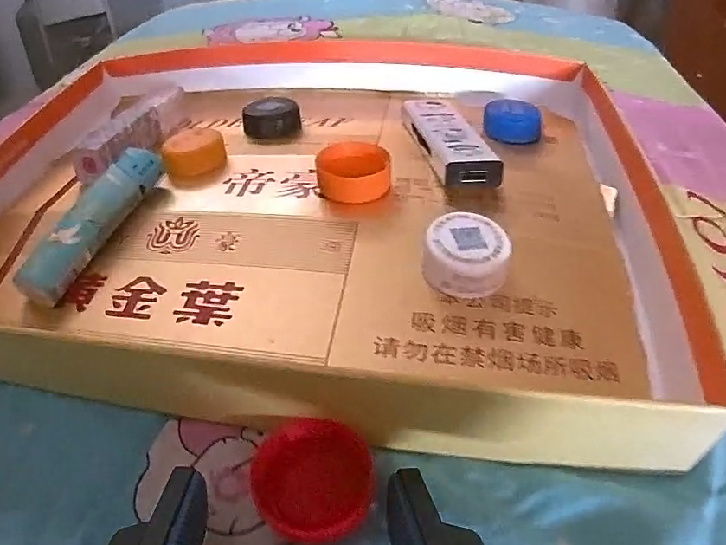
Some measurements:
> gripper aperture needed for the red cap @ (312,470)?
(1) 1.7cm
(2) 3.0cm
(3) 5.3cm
2
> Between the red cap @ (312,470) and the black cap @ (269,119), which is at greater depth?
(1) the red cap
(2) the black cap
2
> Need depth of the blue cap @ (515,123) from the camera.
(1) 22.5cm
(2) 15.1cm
1
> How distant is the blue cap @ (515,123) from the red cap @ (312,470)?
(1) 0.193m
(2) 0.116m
1
